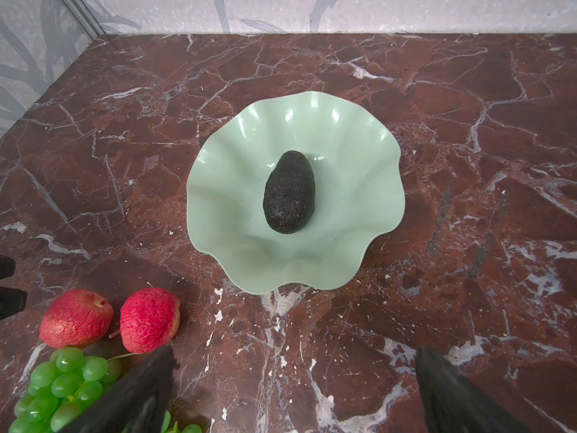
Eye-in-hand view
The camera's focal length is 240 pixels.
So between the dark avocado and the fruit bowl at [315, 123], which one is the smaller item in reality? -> The dark avocado
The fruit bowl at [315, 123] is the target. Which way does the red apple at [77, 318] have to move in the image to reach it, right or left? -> Right
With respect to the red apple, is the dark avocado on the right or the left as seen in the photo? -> Right
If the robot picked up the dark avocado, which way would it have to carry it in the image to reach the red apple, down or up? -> Down
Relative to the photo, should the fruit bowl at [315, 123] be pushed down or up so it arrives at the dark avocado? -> Down
